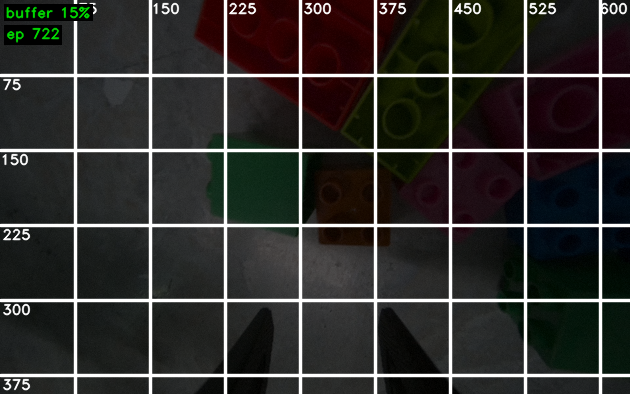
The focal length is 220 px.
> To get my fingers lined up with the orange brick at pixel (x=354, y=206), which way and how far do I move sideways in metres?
Right 0.013 meters.
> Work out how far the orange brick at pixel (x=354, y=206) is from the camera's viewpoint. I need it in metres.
0.093 meters.
